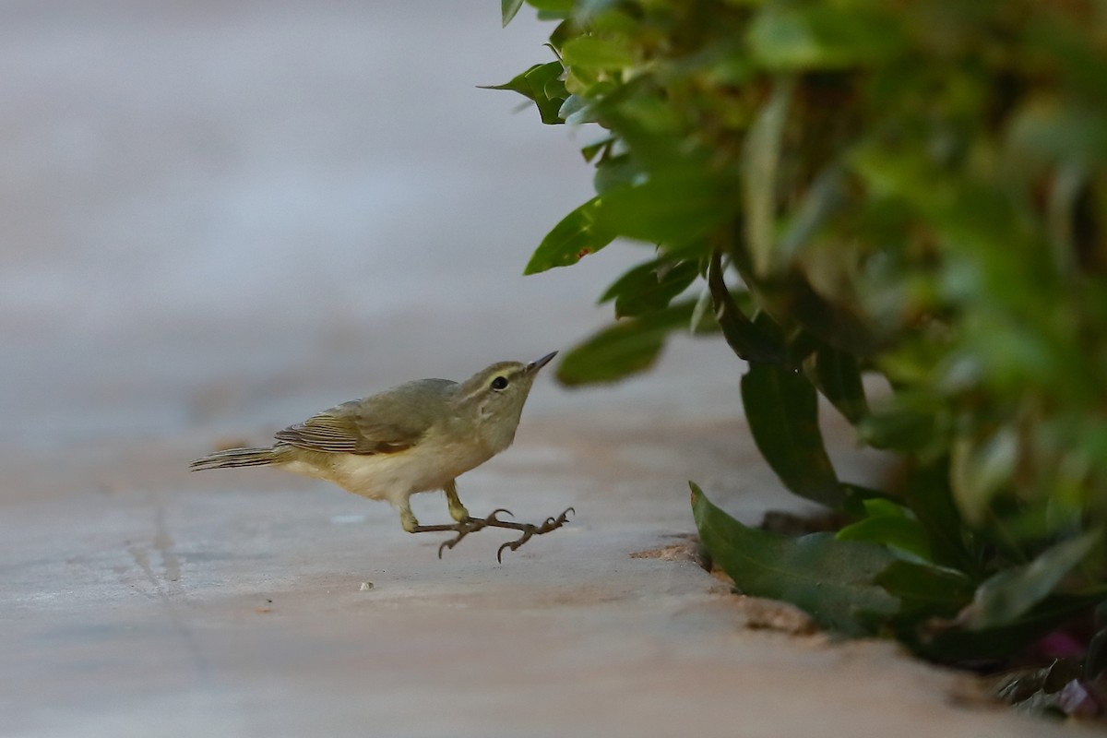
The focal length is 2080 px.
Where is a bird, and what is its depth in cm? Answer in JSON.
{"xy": [409, 444], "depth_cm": 60.5}
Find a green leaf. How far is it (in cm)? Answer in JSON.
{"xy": [801, 569], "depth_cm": 48.2}
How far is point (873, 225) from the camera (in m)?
0.389
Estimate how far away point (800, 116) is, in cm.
40.6
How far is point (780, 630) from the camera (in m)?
0.463
